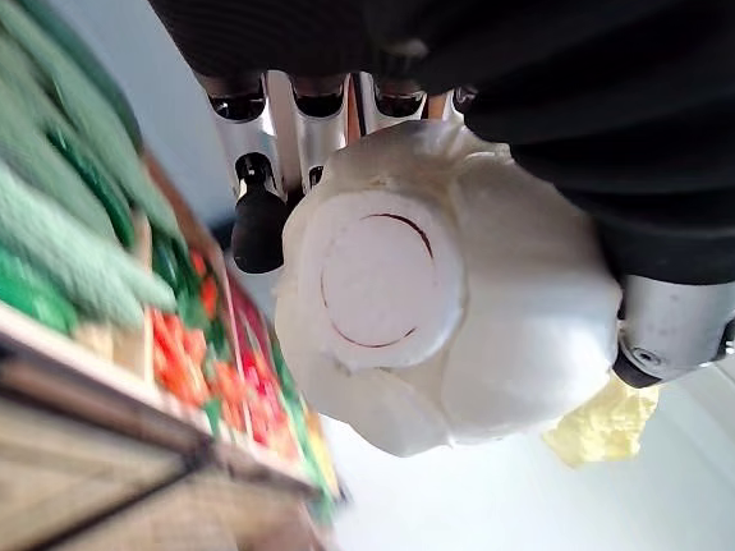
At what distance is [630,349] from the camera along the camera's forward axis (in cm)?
7.9

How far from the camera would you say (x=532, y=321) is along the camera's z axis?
6.9 centimetres

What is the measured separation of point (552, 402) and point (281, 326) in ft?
0.203

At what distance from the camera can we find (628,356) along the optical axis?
8.1 centimetres

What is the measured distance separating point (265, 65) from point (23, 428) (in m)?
0.134

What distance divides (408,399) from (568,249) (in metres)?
0.041

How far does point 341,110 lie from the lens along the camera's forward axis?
0.118 m

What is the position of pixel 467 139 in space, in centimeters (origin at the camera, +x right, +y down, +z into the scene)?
(2.1, -2.8, 8.2)

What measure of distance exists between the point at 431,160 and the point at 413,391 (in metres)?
0.048

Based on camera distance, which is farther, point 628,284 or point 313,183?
point 313,183

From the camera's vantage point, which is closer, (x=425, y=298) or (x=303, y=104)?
(x=425, y=298)

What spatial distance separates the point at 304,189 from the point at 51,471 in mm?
128

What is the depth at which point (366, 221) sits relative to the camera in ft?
0.256

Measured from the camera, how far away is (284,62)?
0.075 m

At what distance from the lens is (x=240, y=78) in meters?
0.087

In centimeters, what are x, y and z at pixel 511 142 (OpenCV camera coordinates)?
(2.1, -2.0, 5.8)

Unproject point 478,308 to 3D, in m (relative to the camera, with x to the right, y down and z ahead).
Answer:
(0.020, 0.006, 0.071)

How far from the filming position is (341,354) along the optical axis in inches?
3.20

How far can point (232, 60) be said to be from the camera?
0.077m

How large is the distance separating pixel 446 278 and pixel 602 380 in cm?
3.9

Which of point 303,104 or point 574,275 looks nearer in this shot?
point 574,275
